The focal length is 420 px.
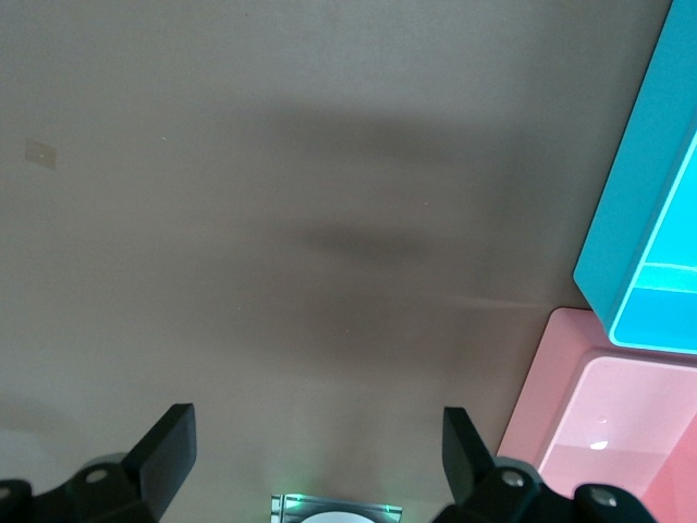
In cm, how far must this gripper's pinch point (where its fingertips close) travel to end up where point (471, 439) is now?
6.2

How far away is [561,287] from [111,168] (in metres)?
0.484

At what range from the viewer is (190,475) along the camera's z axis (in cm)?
61.1

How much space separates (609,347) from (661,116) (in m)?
0.202

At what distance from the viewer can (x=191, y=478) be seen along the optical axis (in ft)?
2.010

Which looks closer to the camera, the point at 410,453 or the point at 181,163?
the point at 181,163

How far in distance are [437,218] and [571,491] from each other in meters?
0.460

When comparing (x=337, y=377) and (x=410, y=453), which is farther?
(x=410, y=453)

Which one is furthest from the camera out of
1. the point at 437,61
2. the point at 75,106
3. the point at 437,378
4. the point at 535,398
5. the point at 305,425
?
the point at 305,425

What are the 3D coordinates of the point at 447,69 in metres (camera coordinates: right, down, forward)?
(0.084, -0.170, 0.368)

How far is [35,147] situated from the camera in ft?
1.353

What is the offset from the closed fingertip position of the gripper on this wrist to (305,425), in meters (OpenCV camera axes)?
(-0.050, 0.156, 0.394)

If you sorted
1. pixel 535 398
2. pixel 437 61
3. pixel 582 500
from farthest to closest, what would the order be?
1. pixel 535 398
2. pixel 437 61
3. pixel 582 500

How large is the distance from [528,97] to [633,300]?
0.773 feet

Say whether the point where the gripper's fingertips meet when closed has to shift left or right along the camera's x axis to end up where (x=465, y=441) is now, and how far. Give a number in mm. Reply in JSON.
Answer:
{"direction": "right", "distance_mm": 44}

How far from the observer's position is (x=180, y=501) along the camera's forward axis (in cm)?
63.7

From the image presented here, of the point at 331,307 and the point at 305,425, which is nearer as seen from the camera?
the point at 331,307

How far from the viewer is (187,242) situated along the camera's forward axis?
450mm

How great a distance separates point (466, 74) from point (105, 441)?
0.649 meters

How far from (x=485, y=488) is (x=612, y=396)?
1.678ft

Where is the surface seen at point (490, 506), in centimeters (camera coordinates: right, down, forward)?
(3.2, 5.5, 9.5)

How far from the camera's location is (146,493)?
0.114 m

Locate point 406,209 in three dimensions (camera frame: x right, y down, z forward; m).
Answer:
(0.056, -0.054, 0.425)

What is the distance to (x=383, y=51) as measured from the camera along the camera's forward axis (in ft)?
1.195

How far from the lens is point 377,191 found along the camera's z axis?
16.45 inches

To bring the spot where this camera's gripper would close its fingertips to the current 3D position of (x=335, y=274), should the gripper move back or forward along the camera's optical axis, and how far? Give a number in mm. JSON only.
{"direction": "forward", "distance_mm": 295}

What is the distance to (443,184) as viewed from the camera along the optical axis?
0.412 metres
